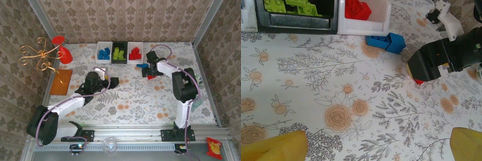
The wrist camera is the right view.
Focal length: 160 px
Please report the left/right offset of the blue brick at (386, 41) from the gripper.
right by 23 millimetres
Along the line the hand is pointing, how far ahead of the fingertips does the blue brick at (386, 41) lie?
297 millimetres
